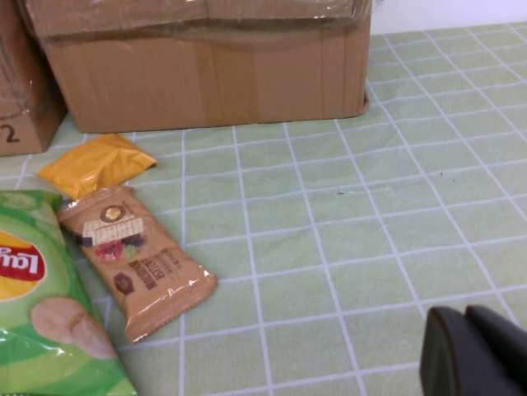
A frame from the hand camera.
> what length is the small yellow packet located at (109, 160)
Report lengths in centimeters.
7.3 cm
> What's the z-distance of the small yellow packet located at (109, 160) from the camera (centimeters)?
40.8 cm
